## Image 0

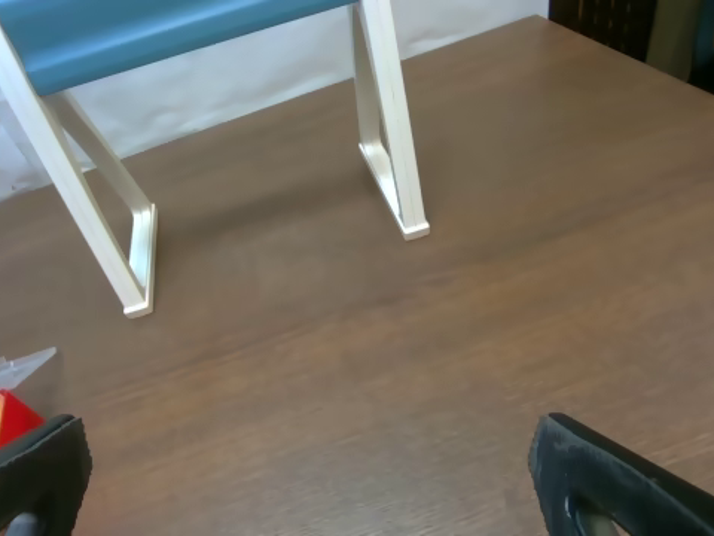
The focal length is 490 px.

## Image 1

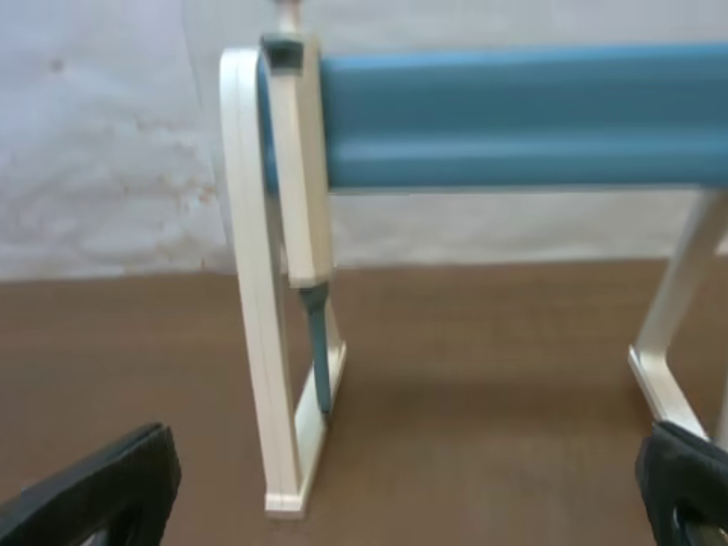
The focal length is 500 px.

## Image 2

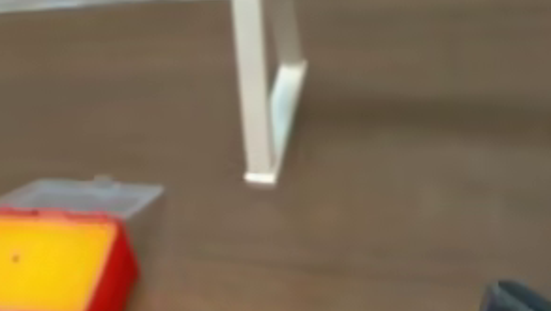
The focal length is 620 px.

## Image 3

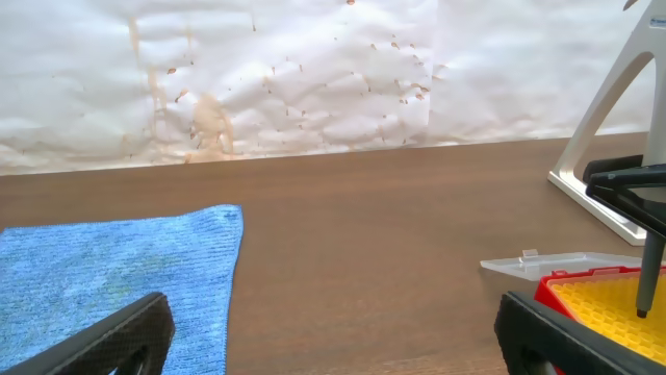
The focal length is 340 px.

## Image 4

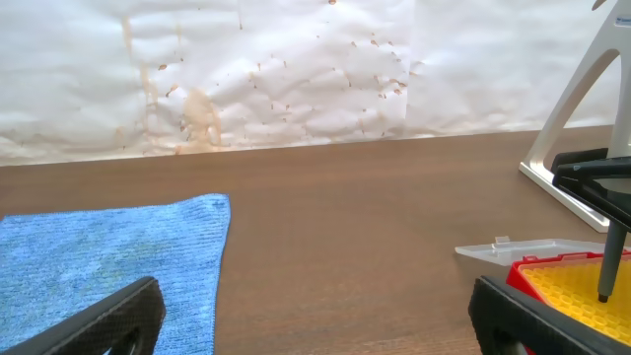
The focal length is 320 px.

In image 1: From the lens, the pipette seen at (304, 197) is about twenty-five centimetres away.
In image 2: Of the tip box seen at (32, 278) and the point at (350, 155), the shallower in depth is the tip box seen at (32, 278).
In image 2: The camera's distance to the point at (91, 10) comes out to seventy-nine centimetres.
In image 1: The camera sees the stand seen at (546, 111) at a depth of twenty-five centimetres.
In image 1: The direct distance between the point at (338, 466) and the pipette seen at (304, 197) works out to twenty-one centimetres.
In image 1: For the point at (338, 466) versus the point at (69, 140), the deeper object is the point at (69, 140).
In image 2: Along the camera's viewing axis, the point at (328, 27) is seventy centimetres out.
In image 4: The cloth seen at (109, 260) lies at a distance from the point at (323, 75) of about forty-three centimetres.
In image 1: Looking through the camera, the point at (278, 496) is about thirty-four centimetres away.
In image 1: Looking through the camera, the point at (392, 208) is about fifty-eight centimetres away.
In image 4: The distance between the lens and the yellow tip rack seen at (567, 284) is twenty-four centimetres.
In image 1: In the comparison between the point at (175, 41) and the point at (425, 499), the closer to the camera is the point at (425, 499).
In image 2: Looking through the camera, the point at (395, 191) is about fifty-two centimetres away.
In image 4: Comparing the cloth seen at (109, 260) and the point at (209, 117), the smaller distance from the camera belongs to the cloth seen at (109, 260).
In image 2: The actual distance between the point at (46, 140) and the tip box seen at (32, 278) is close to twenty-three centimetres.
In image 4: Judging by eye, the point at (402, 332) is twenty-seven centimetres from the camera.
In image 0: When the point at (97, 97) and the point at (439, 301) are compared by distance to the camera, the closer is the point at (439, 301).
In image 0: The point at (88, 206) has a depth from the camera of forty centimetres.
